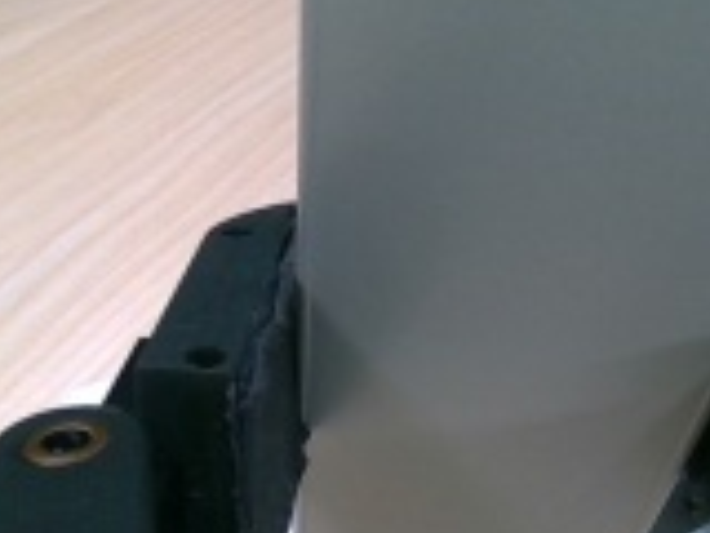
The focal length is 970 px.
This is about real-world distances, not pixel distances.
The Euclidean distance from the point at [610, 419] to the point at [583, 317] measures 0.5 inches.
The range from the camera to the point at [610, 419] is 3.6 inches.
Between the point at [15, 410] and the point at [459, 202], the one closer to the camera is the point at [459, 202].
